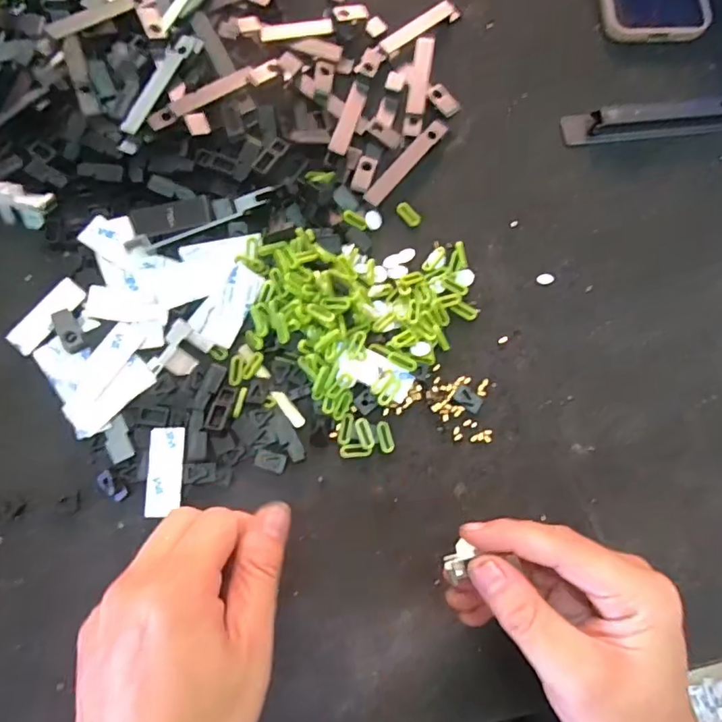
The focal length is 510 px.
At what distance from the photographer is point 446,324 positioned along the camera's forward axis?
0.335m

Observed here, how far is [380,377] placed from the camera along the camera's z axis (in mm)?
318

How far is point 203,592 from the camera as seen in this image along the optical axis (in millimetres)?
218

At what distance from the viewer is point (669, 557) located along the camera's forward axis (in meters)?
0.305

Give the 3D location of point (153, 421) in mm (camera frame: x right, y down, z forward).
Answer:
(-127, 37, 310)

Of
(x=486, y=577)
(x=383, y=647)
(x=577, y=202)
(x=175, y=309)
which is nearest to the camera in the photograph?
(x=486, y=577)

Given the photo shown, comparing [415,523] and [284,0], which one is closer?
[415,523]

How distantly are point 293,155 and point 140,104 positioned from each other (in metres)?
0.103

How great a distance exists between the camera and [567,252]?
1.158ft

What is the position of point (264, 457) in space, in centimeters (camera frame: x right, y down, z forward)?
(-6.0, 6.0, 31.3)

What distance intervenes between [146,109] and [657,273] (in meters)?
0.363

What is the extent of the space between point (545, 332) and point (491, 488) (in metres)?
0.110

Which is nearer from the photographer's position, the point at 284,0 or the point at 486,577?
the point at 486,577

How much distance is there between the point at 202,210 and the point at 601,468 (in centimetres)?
30.7

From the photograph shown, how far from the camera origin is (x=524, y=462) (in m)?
0.318

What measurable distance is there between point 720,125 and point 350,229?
0.280 meters

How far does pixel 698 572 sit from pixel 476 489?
13.9 centimetres

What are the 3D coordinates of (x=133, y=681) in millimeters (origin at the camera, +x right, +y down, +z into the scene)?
(-90, 127, 201)

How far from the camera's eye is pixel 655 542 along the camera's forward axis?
0.306 metres

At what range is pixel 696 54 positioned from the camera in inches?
15.35

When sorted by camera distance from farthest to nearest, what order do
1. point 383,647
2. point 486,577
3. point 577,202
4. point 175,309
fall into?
1. point 577,202
2. point 175,309
3. point 383,647
4. point 486,577

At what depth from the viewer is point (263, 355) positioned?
12.78 inches

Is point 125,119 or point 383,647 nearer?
point 383,647
